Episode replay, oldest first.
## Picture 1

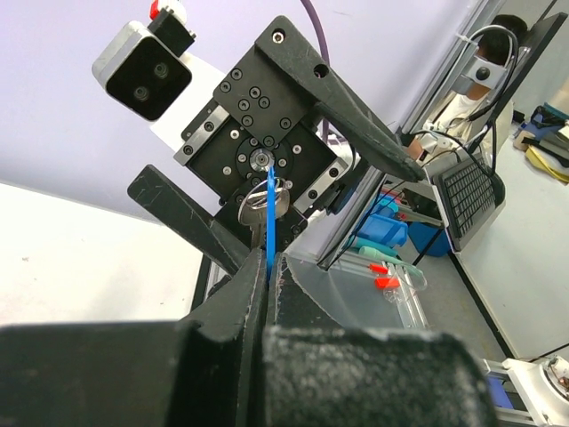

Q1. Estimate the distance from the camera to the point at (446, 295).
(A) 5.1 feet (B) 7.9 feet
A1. (B) 7.9 feet

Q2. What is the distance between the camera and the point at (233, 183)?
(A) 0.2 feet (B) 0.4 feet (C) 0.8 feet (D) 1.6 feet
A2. (C) 0.8 feet

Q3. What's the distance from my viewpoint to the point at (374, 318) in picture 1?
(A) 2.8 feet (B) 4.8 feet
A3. (A) 2.8 feet

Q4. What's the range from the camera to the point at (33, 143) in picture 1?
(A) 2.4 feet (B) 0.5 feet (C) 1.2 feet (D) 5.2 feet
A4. (A) 2.4 feet

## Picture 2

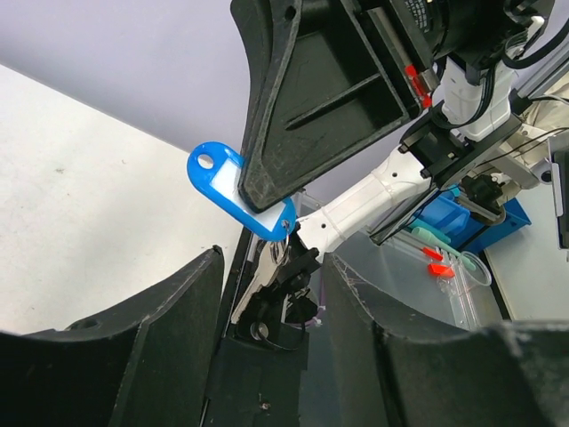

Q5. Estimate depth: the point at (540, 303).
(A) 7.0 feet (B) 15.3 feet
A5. (A) 7.0 feet

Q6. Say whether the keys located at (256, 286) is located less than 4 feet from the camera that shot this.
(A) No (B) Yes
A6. (B) Yes

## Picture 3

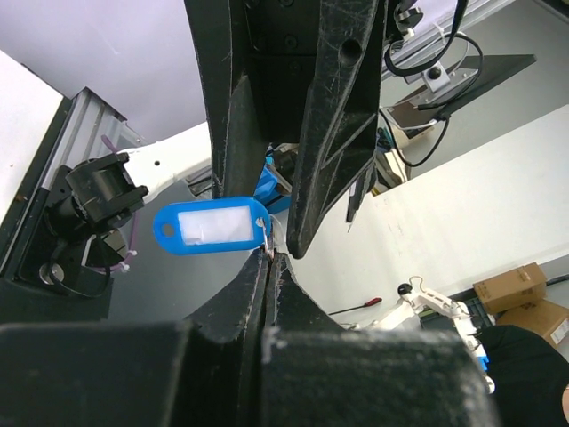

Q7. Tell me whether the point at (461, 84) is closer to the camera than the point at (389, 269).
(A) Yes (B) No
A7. (A) Yes

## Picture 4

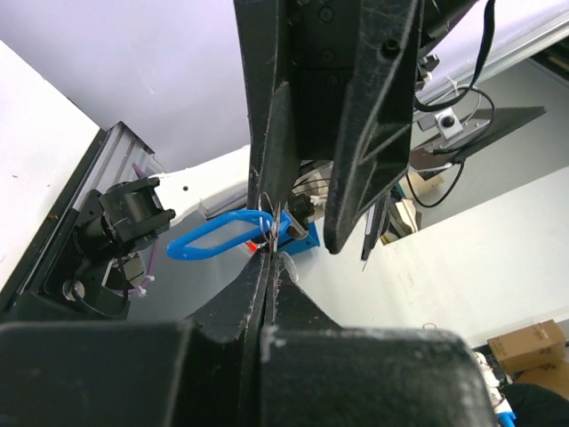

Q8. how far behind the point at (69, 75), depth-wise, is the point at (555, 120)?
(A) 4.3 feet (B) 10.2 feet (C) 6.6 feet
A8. (C) 6.6 feet

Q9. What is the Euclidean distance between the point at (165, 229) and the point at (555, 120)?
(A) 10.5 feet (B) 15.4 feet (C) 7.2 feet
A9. (A) 10.5 feet

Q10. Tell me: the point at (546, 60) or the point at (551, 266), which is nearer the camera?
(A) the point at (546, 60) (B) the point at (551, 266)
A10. (B) the point at (551, 266)

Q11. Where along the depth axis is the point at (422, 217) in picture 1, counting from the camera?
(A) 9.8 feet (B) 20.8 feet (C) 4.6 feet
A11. (C) 4.6 feet

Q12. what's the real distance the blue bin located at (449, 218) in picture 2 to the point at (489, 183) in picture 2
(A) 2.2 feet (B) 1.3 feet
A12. (B) 1.3 feet

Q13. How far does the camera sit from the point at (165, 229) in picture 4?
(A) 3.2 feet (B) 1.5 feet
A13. (B) 1.5 feet

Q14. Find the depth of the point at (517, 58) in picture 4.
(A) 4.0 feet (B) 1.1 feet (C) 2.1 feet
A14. (C) 2.1 feet

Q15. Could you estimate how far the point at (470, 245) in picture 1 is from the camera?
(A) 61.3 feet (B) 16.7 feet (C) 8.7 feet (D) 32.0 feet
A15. (C) 8.7 feet

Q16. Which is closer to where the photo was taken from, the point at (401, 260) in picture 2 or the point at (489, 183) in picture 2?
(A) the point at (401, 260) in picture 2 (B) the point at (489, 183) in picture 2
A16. (A) the point at (401, 260) in picture 2

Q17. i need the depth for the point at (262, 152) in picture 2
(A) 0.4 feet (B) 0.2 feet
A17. (A) 0.4 feet

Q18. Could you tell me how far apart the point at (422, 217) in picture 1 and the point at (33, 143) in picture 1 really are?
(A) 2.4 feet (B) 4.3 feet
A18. (B) 4.3 feet

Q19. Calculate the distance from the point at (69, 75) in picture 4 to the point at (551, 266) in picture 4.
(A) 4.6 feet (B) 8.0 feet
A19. (B) 8.0 feet

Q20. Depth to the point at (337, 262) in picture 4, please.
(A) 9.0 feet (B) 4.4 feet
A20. (A) 9.0 feet

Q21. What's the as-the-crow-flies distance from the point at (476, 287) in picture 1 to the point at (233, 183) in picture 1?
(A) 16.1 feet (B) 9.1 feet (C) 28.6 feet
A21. (B) 9.1 feet

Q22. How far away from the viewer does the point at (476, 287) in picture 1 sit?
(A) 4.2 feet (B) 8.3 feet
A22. (B) 8.3 feet

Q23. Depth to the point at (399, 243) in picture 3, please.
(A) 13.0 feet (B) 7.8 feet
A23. (B) 7.8 feet

